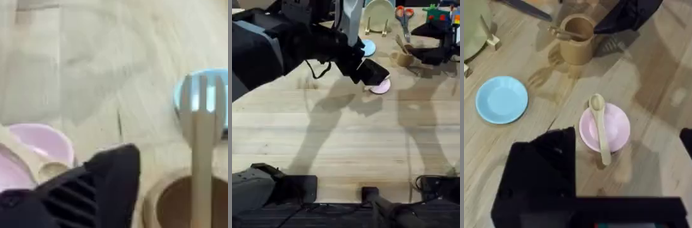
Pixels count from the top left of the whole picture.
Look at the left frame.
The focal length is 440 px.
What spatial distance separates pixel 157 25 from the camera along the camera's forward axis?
506mm

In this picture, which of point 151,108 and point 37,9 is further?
point 37,9

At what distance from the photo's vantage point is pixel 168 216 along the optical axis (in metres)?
0.227

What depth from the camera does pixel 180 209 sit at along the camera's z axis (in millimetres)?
231

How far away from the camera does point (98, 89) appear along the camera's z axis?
0.408 meters

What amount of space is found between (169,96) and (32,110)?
116 mm

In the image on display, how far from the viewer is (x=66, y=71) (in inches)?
17.26

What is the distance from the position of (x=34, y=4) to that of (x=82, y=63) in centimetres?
16.1

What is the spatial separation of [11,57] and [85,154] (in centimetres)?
17.4

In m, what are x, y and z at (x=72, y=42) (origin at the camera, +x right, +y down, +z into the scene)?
(-0.041, -0.074, 0.486)

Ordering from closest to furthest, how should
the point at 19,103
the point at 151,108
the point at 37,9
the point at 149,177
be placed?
the point at 149,177
the point at 151,108
the point at 19,103
the point at 37,9

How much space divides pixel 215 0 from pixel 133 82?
0.211 m

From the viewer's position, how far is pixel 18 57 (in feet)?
1.533

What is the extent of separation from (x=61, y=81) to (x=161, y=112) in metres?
0.105

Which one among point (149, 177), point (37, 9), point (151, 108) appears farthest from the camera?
point (37, 9)

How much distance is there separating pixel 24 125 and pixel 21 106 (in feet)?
0.157

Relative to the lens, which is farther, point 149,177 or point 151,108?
point 151,108

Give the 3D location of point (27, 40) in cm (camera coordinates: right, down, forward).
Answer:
(-8.8, -7.7, 49.5)

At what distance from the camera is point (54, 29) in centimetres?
51.3

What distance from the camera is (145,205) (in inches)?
8.49

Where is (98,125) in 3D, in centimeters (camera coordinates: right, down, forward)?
(-1.1, 0.9, 36.5)

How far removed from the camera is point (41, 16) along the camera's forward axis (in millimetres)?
544
